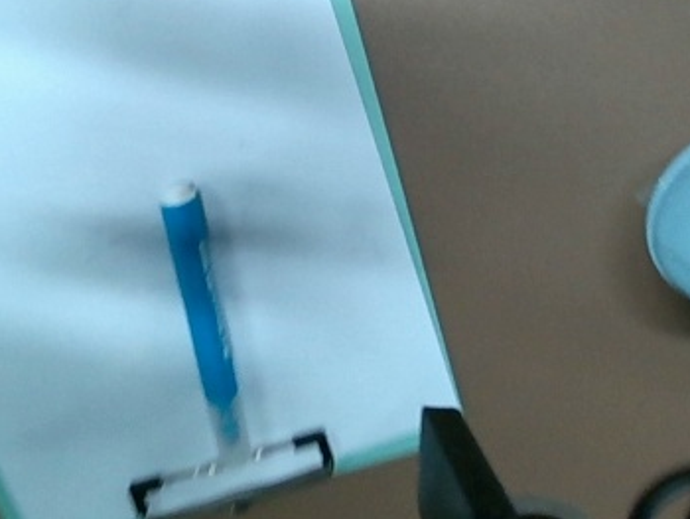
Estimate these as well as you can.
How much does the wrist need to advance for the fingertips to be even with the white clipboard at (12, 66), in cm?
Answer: 15.0 cm
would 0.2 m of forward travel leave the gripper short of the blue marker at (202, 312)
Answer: No
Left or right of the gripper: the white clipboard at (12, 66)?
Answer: Left
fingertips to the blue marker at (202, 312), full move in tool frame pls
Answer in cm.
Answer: Left: 0.9 cm; down: 2.7 cm; forward: 15.4 cm
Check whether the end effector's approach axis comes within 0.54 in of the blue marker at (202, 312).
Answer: No
